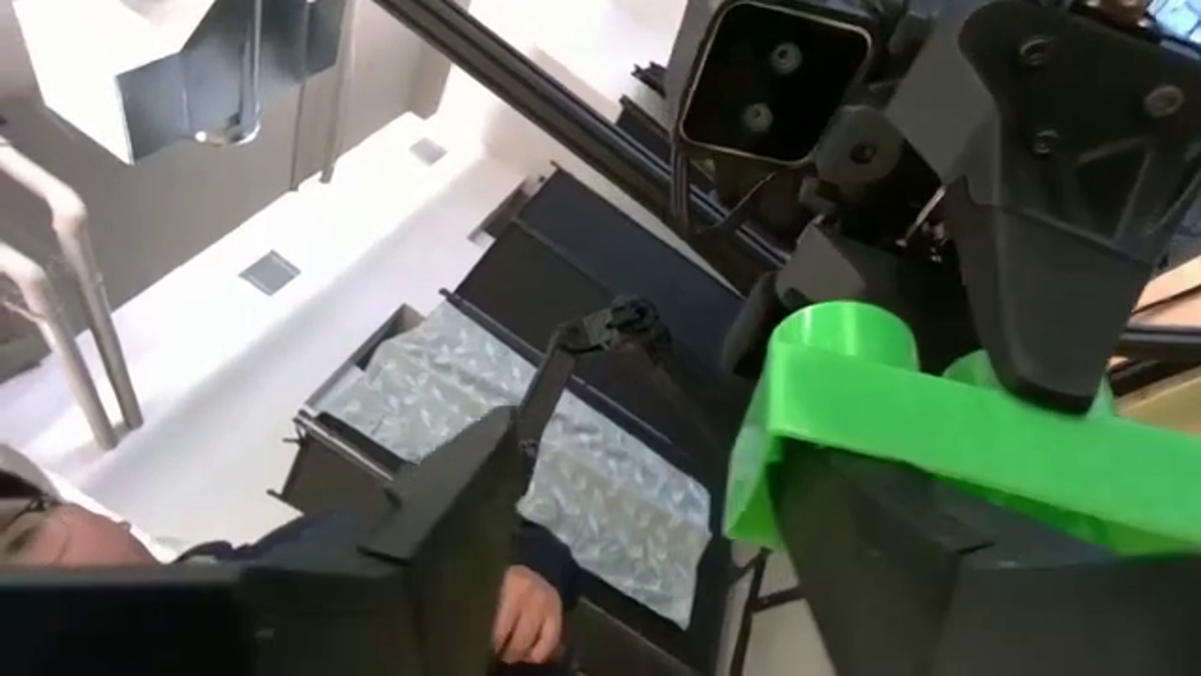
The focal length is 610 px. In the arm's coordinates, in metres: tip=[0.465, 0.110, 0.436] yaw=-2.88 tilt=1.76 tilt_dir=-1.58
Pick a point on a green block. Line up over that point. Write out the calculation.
Green block: pixel (1098, 472)
Spot straight below the gripper: (738, 495)
Offset right in the image ≈ 0.036 m
Offset up in the image ≈ -0.022 m (measured in the arm's xy plane; from this camera angle, the point appears above the landing spot)
Image right, in the arm's axes = (cos(yaw), sin(yaw)) = (cos(-2.88), sin(-2.88)) = (-0.966, -0.259)
Image up, in the arm's axes = (-sin(yaw), cos(yaw)) = (0.259, -0.966)
Move = offset right × image right + offset up × image up = 0.036 × (-0.966, -0.259) + (-0.022) × (0.259, -0.966) = (-0.040, 0.012) m
Goal = tip + move = (0.465, 0.110) + (-0.040, 0.012) = (0.425, 0.122) m
Length of the move = √((-0.040)² + 0.012²) = 0.042 m
Lined up already (within 0.02 m)? 0.042 ≥ 0.02, so no
